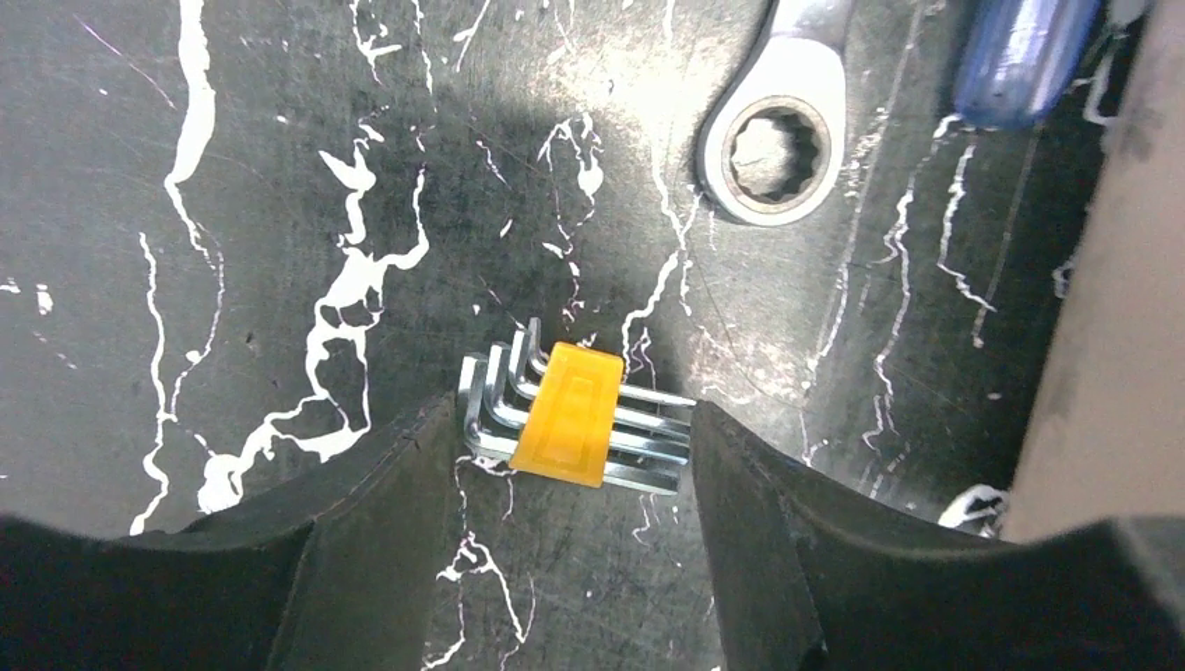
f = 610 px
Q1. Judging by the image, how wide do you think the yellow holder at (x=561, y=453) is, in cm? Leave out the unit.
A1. 1.9

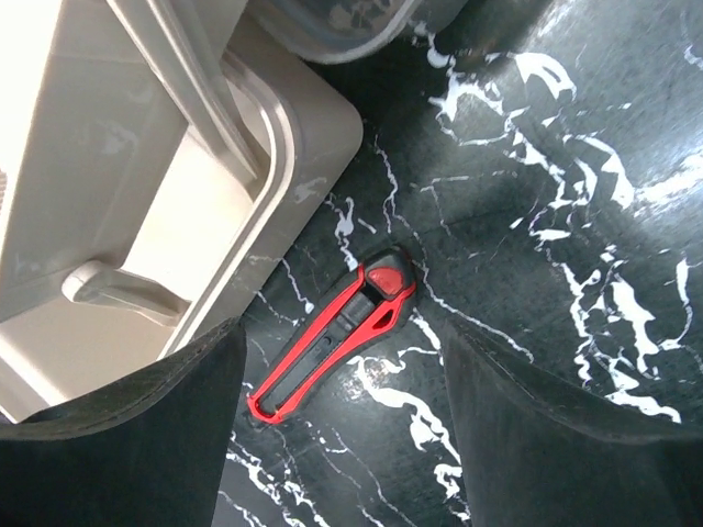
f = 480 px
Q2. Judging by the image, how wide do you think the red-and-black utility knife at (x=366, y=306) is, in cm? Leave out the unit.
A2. 3.2

